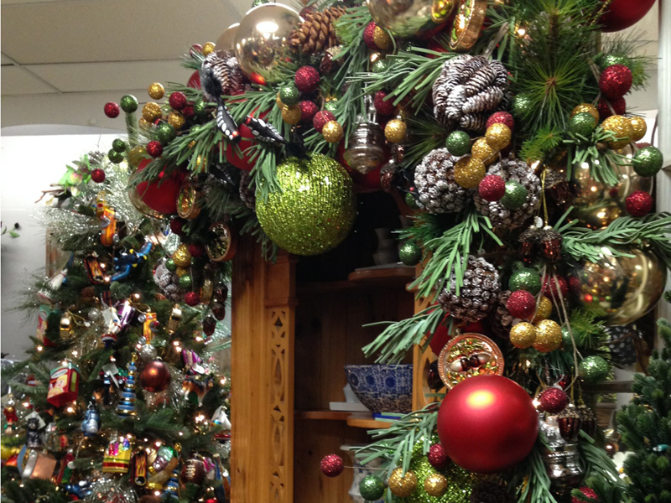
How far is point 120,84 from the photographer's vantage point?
303 centimetres

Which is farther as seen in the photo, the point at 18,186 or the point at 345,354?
the point at 18,186

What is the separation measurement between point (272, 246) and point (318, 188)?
294 millimetres

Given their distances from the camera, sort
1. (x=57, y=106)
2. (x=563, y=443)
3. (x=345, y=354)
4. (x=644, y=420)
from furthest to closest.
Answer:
(x=57, y=106) > (x=345, y=354) > (x=563, y=443) > (x=644, y=420)

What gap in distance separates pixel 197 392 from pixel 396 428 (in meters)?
1.82

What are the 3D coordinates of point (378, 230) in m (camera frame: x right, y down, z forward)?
(0.09, -0.04, 1.55)

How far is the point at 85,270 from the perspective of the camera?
272 centimetres

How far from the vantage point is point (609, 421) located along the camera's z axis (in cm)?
111

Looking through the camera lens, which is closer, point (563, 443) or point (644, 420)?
point (644, 420)

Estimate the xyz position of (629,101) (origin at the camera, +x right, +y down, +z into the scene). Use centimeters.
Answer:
(100, -51, 250)

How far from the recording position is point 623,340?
106cm

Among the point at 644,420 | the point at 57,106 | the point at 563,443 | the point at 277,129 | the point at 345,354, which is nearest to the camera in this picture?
the point at 644,420

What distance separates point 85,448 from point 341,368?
4.18ft

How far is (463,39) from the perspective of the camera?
1.04 meters

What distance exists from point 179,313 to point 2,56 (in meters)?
1.22

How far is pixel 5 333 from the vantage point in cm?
372

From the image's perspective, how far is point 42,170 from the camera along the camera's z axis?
12.6 feet

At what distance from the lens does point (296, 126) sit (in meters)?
1.34

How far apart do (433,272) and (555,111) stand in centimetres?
28

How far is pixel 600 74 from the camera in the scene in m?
1.03

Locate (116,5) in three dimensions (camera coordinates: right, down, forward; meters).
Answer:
(-0.70, -0.79, 2.35)

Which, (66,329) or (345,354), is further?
(66,329)

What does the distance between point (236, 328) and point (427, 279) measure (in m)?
0.63
